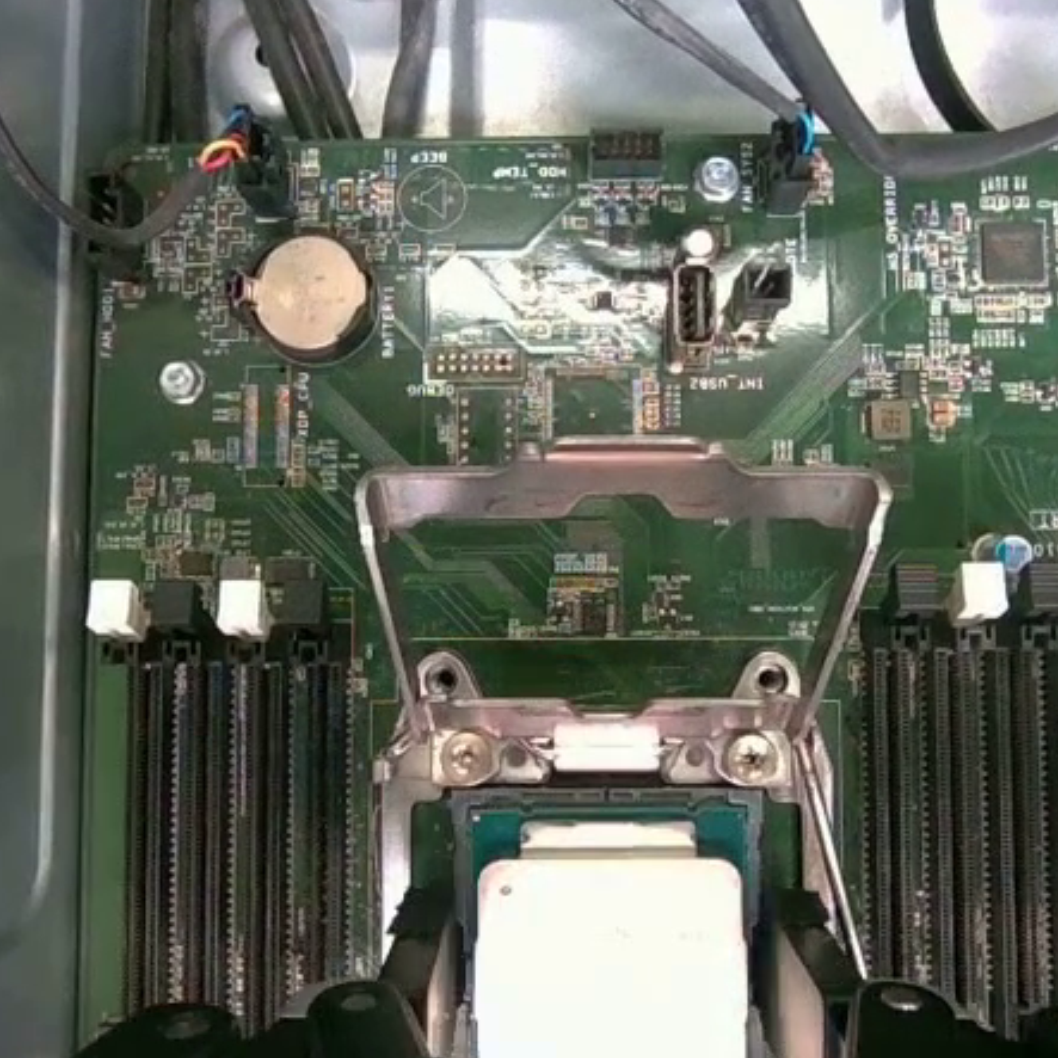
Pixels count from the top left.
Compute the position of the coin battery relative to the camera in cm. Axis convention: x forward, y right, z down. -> (16.1, -4.0, -4.4)
